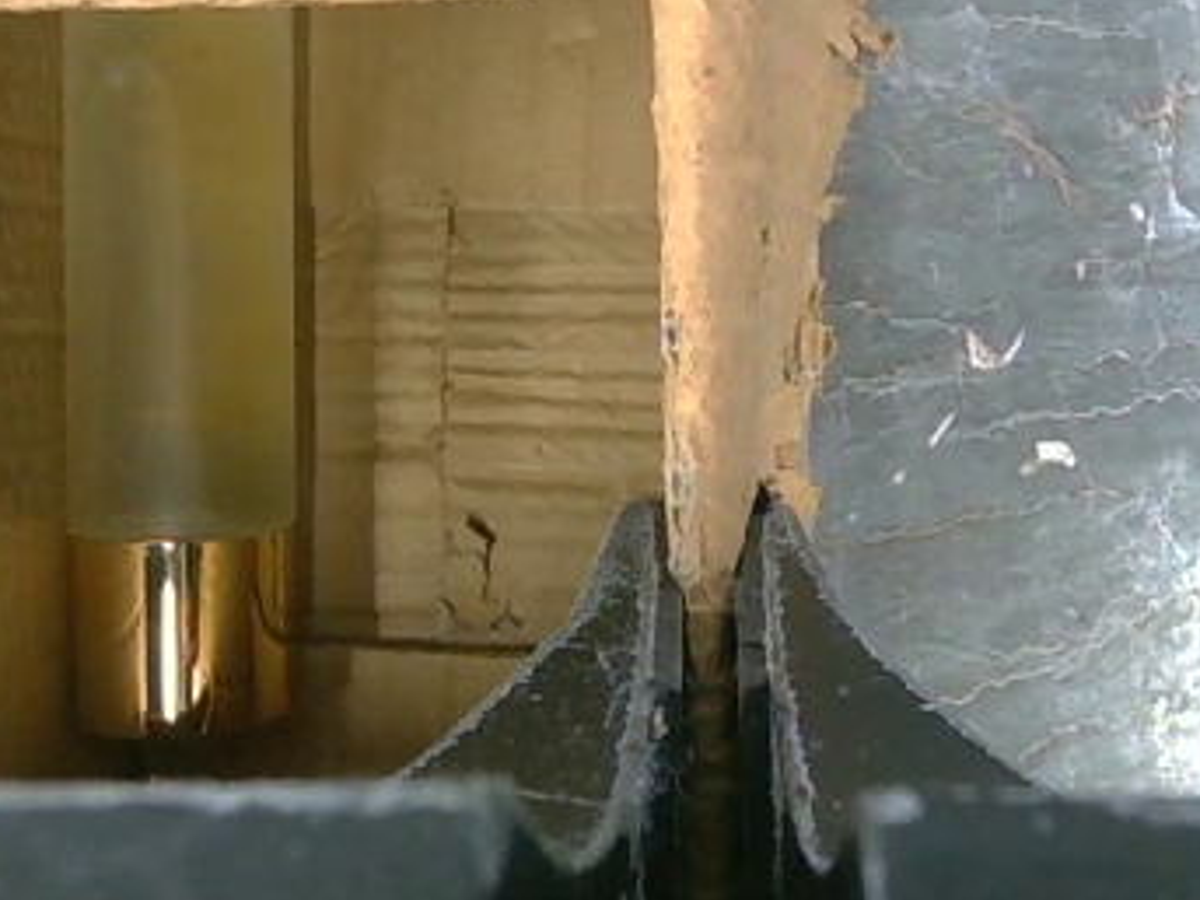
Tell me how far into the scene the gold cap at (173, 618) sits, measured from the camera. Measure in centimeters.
~27.7 cm.

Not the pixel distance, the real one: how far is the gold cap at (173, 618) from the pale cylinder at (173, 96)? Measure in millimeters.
~106 mm.

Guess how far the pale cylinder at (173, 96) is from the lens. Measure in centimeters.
~27.7 cm.

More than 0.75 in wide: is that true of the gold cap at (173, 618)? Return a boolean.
True

